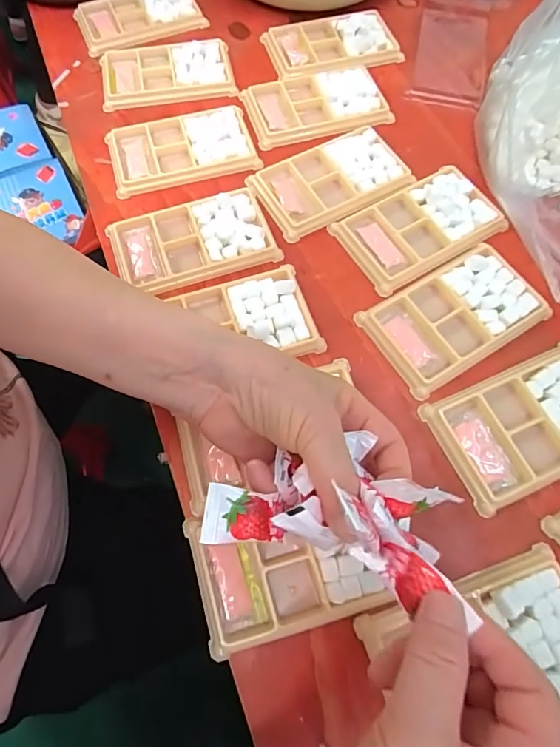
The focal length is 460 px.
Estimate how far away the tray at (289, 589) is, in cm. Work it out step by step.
Edge pixels: (201, 594), (393, 596)
Actual span: about 12.3 cm
Span in the image = sqrt((393 - 201)^2 + (596 - 594)^2) = 192 px
Depth = focal length * actual span / span in the image = 460 * 12.3 / 192 = 29.5 cm
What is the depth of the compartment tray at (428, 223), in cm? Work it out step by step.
Edge pixels: (355, 263), (480, 191)
Actual span: about 12.5 cm
Span in the image = sqrt((480 - 355)^2 + (263 - 191)^2) = 144 px
Depth = focal length * actual span / span in the image = 460 * 12.5 / 144 = 39.9 cm
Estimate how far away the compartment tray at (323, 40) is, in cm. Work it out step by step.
Edge pixels: (266, 51), (392, 34)
Actual span: about 13.5 cm
Span in the image = sqrt((392 - 266)^2 + (51 - 34)^2) = 127 px
Depth = focal length * actual span / span in the image = 460 * 13.5 / 127 = 48.9 cm
